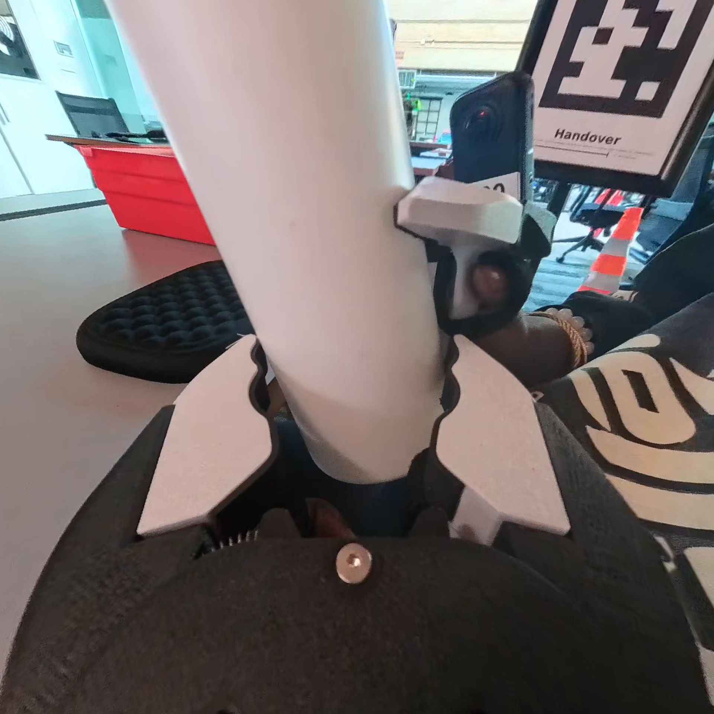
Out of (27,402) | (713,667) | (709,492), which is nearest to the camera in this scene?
(713,667)

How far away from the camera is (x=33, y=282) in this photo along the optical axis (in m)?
0.294

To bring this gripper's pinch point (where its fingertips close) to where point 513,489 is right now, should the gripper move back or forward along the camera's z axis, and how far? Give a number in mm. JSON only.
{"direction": "back", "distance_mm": 79}

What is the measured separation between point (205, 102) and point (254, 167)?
17 millimetres

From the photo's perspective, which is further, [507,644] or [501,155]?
[501,155]

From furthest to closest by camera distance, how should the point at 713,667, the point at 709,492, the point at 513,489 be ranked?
1. the point at 709,492
2. the point at 713,667
3. the point at 513,489

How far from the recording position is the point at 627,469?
145 millimetres

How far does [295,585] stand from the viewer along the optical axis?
0.047 metres

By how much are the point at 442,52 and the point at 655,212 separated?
15.362ft

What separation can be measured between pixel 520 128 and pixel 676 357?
0.507 feet

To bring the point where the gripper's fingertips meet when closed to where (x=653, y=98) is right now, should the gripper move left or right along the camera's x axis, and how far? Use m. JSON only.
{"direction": "right", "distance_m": 0.386}

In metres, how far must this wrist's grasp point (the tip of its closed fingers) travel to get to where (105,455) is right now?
0.134

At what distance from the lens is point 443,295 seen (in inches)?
4.91

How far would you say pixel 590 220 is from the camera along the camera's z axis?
2.649 meters

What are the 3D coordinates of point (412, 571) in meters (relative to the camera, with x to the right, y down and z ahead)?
(0.009, 0.035, 0.048)

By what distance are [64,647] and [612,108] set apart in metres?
0.651

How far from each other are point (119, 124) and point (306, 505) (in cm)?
365.9

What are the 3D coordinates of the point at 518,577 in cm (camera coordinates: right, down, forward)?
(2.6, 3.5, 4.7)

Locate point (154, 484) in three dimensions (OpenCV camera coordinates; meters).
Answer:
(-0.044, 0.028, 0.066)

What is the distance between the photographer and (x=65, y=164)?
3948 millimetres

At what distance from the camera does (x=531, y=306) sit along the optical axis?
2.059 meters

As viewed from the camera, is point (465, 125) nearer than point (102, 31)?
Yes

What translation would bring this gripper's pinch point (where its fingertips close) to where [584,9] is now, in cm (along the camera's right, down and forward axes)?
(30.1, -45.1, 25.3)

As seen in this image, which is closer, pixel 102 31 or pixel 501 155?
pixel 501 155

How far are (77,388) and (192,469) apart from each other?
172 millimetres

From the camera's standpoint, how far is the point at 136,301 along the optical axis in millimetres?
232

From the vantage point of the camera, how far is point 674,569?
0.115 metres
